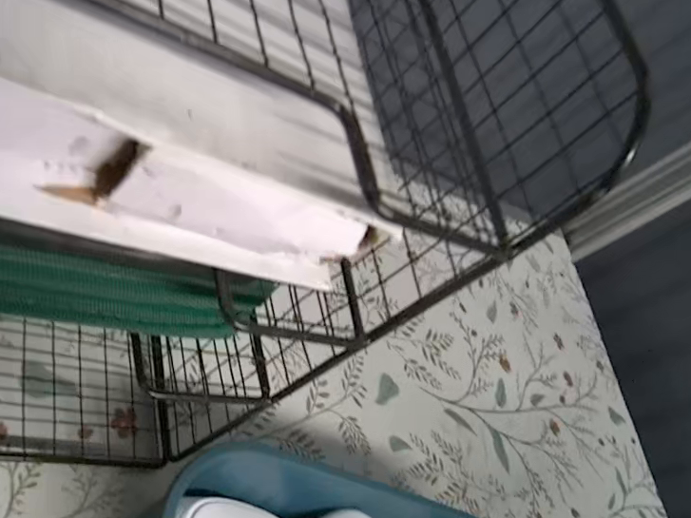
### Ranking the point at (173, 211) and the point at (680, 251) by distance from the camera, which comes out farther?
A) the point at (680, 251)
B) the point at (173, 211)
A)

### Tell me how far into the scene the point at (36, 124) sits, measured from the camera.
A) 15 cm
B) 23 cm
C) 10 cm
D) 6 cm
A)

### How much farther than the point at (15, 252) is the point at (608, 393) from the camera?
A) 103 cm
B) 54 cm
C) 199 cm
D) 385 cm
B)

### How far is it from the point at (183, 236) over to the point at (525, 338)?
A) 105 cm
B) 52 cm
B)

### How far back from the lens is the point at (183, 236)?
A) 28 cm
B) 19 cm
B)

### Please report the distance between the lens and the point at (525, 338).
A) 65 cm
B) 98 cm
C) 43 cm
A)

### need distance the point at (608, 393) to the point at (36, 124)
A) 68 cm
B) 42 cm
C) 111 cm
A)

